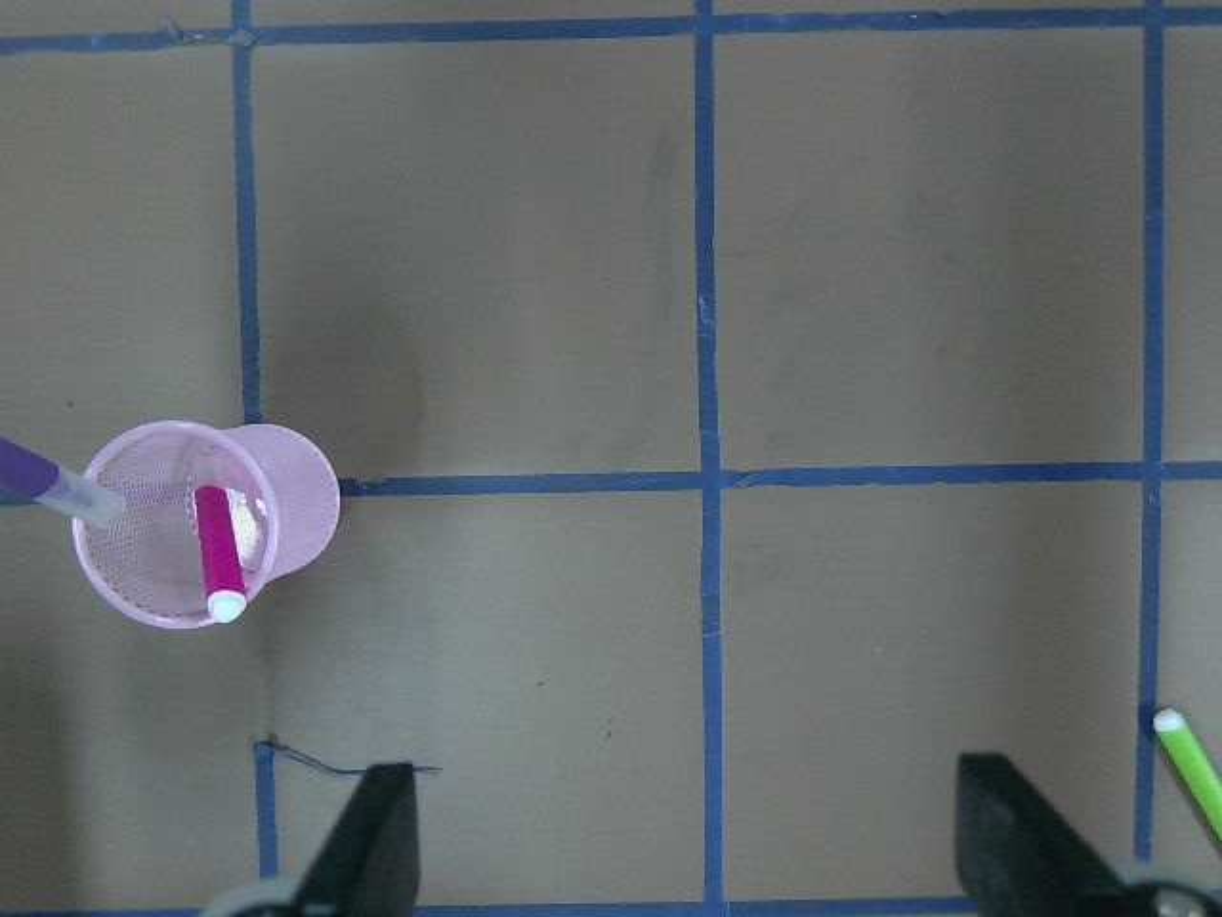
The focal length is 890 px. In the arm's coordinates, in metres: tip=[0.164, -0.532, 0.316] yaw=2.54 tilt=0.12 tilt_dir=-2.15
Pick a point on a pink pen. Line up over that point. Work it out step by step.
Pink pen: at (218, 549)
Where the gripper would land: (642, 569)
Gap right in the picture: about -0.191 m
Gap up in the picture: about 0.023 m
Picture right, in the arm's axes = (cos(yaw), sin(yaw)) = (cos(2.54), sin(2.54)) = (-0.824, 0.566)
Picture up, in the arm's axes = (-sin(yaw), cos(yaw)) = (-0.566, -0.824)
Move = gap right * picture right + gap up * picture up = -0.191 * (-0.824, 0.566) + 0.023 * (-0.566, -0.824) = (0.144, -0.127) m
Goal = tip + move = (0.164, -0.532) + (0.144, -0.127) = (0.308, -0.659) m
Distance to move = sqrt(0.144^2 + (-0.127)^2) = 0.192 m
Lined up before moving (within 0.02 m)? 0.192 >= 0.02, so no
